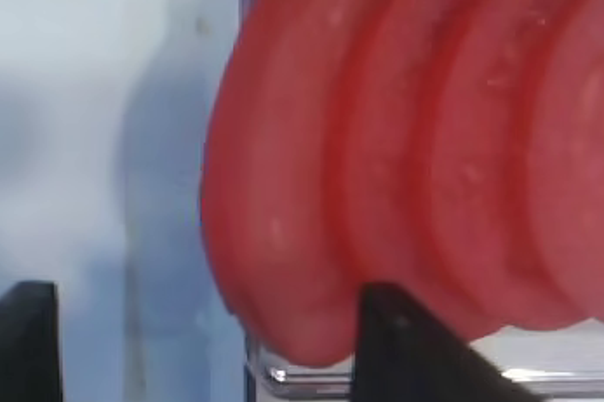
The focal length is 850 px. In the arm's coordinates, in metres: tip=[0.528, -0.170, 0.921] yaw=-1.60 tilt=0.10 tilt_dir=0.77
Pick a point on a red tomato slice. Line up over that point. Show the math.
Red tomato slice: at (284, 281)
Where the gripper would land: (215, 281)
Offset right in the image ≈ 0.012 m
Offset up in the image ≈ -0.002 m
Image right, in the arm's axes = (cos(yaw), sin(yaw)) = (cos(-1.60), sin(-1.60)) = (-0.029, -1.000)
Image up, in the arm's axes = (-sin(yaw), cos(yaw)) = (1.000, -0.029)
Move = offset right × image right + offset up × image up = 0.012 × (-0.029, -1.000) + (-0.002) × (1.000, -0.029) = (-0.002, -0.012) m
New position = tip + move = (0.528, -0.170) + (-0.002, -0.012) = (0.526, -0.182) m
Length of the move = √((-0.002)² + (-0.012)²) = 0.012 m
Lined up to begin with (within 0.02 m)? 0.012 < 0.02, so yes
